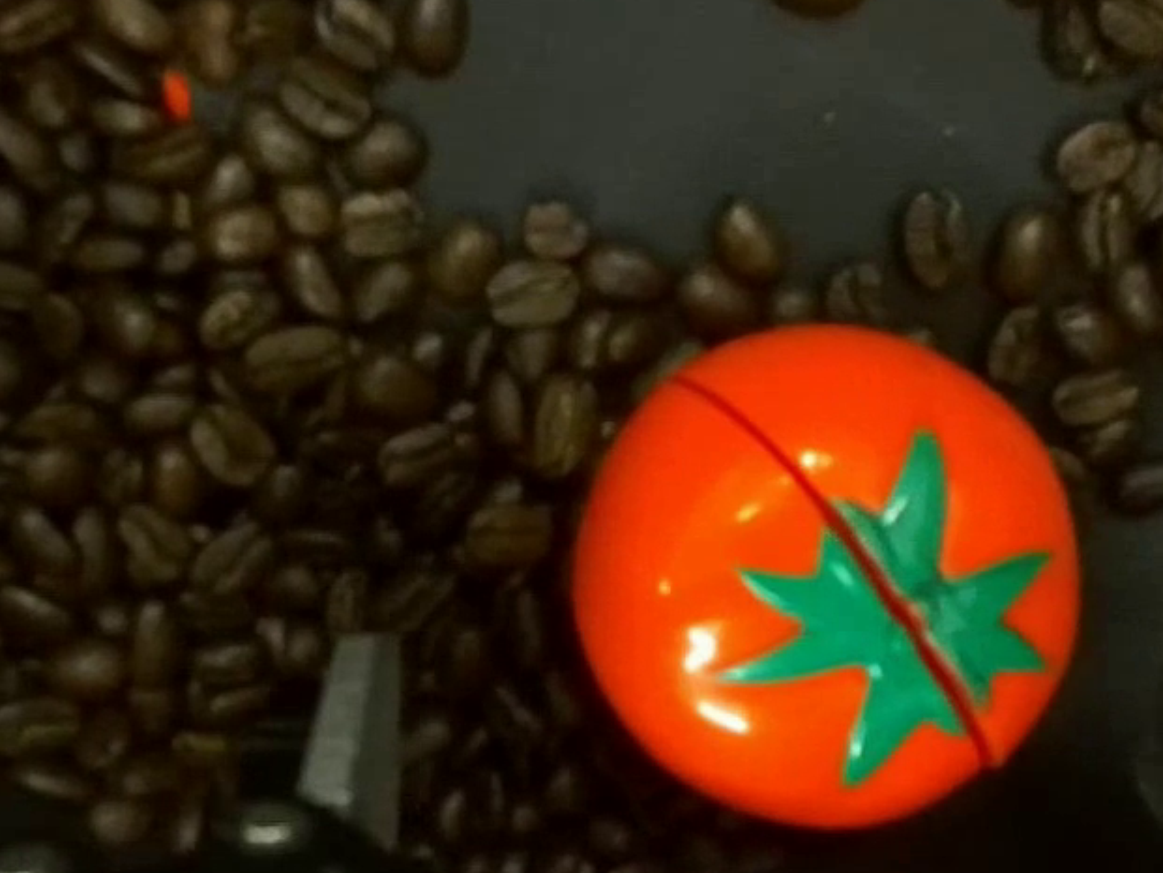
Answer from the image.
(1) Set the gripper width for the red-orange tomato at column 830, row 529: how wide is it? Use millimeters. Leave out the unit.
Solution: 59
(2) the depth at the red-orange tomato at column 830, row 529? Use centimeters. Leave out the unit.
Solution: 15.2
